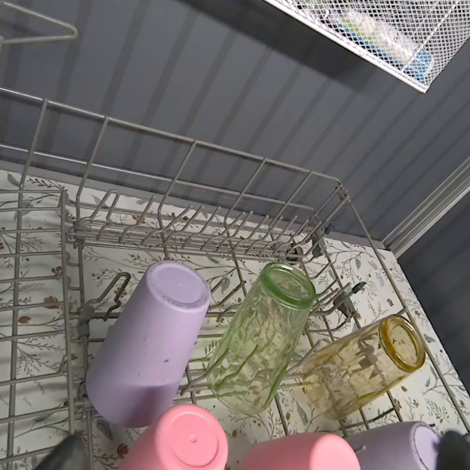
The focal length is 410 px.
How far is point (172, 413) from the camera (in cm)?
31.3
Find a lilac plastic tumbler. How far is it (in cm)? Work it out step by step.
Pixel: (135, 371)
Endpoints: (112, 422), (192, 270)
Size in pixels = sqrt((192 - 112)^2 + (422 - 270)^2) = 172 px
True size ≈ 14.5 cm
Depth = focal length * true size / size in pixels = 410 * 14.5 / 172 = 34.6 cm
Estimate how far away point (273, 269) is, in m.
0.435
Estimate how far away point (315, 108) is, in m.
0.661
